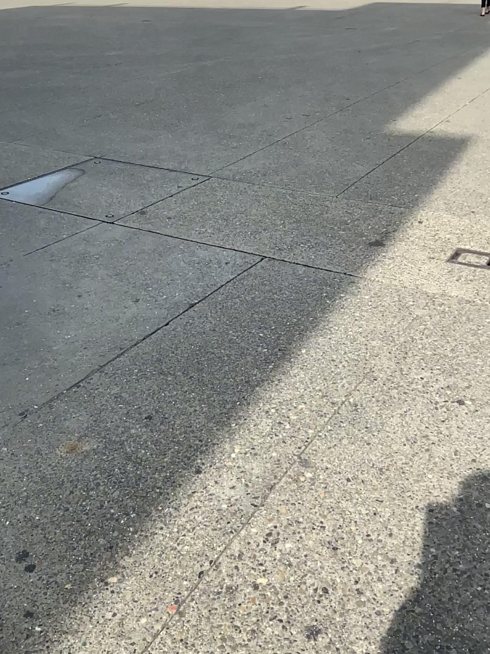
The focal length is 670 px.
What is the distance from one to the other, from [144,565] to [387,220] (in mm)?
3127

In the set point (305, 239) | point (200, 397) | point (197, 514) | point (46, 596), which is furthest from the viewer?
point (305, 239)

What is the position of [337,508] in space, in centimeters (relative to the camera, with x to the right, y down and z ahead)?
(29, 56, 208)

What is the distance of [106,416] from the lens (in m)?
2.51

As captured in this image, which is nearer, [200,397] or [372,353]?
[200,397]

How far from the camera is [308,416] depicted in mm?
2499

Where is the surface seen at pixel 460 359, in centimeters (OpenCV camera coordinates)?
(91, 14, 286)

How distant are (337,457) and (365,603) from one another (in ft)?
1.95

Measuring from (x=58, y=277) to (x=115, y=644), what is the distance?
2.34 meters

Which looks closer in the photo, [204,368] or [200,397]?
[200,397]

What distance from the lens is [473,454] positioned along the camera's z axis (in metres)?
2.30

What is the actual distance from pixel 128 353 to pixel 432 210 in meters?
2.57

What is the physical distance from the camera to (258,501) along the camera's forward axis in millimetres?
2106

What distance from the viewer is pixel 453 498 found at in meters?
2.10

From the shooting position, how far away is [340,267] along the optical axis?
376cm

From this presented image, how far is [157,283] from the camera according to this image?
357 cm

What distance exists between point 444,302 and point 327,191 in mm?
1871

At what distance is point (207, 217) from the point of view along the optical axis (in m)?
4.49

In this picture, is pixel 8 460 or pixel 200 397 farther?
pixel 200 397

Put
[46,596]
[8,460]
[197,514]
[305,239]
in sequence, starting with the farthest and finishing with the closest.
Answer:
[305,239] → [8,460] → [197,514] → [46,596]

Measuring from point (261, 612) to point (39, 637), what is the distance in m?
0.56

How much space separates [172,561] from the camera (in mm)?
1893

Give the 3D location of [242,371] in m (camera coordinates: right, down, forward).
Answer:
(-0.01, 0.19, 2.78)
